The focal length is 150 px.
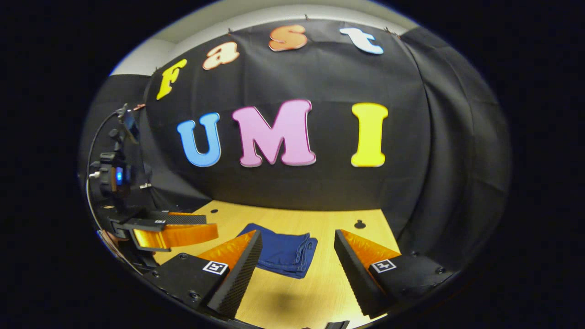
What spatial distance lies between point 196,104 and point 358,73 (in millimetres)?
873

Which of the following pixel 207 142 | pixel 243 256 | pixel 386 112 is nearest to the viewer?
pixel 243 256

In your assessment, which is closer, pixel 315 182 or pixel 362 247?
pixel 362 247

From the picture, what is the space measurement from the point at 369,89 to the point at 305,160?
0.48 metres

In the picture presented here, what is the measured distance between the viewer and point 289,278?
35.5 cm

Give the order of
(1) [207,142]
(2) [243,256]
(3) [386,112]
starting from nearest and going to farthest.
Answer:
1. (2) [243,256]
2. (3) [386,112]
3. (1) [207,142]

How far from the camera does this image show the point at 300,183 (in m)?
0.70

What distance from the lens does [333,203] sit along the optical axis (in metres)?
0.71

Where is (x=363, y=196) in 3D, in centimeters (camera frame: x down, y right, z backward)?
(16.2, 34.7, -66.0)

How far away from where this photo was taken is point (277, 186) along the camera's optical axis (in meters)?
0.73

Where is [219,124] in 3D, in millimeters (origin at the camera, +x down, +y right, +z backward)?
(-260, -384, -664)

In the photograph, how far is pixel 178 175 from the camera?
2.784 feet

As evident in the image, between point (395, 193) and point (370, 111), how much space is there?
1.554 feet

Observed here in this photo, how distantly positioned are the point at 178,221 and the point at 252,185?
554mm

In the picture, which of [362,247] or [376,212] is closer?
[362,247]

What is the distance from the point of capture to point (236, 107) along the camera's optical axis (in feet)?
2.04

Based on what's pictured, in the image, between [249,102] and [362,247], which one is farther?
[249,102]

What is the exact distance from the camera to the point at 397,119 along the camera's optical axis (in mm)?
509

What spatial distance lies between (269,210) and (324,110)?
663 mm

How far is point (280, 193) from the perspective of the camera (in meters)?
0.75

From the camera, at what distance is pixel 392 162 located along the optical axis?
1.882 feet

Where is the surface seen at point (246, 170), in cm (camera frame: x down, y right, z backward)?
(1.3, -24.4, -73.1)

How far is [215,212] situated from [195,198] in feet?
0.89
